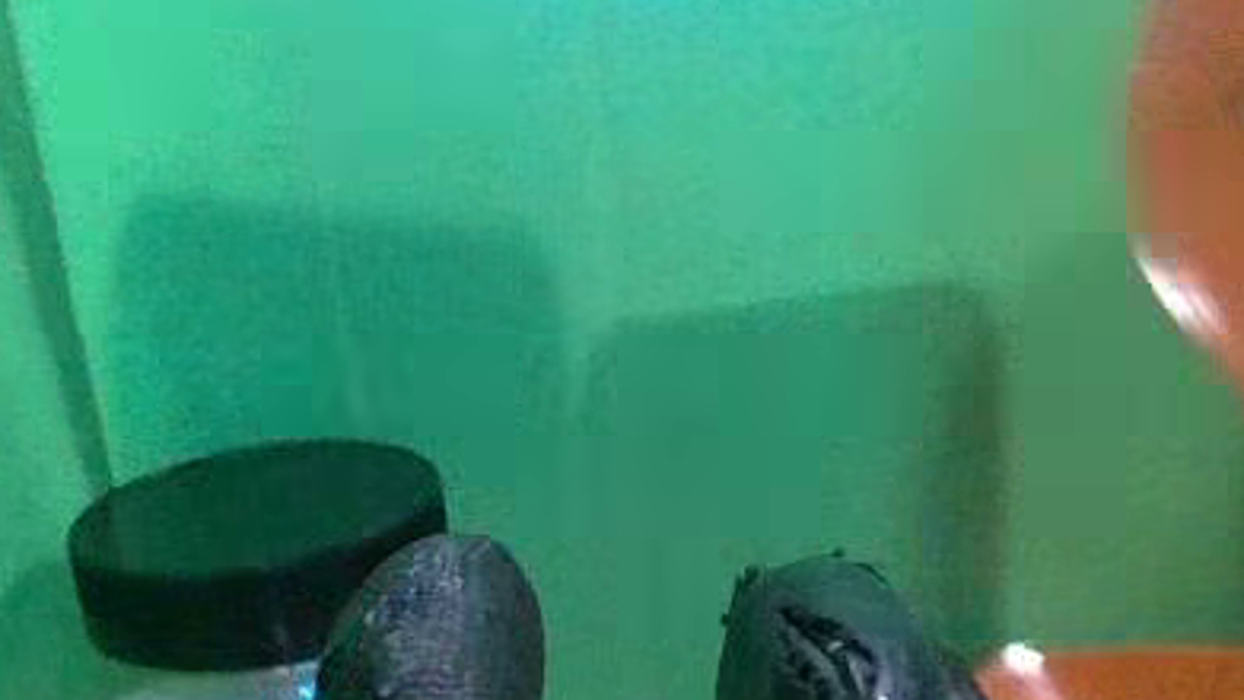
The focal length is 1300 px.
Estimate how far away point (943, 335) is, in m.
0.42
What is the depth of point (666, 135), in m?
0.40
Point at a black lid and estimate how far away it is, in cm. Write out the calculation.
Pixel: (237, 580)
Opposite edges: (79, 590), (443, 523)
Size in pixels = sqrt((443 - 79)^2 + (590 - 523)^2) = 370 px
Actual size ≈ 9.9 cm
Distance from the camera = focal length * actual size / size in pixels = 1300 * 9.9 / 370 = 34.8 cm
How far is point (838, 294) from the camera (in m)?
0.41
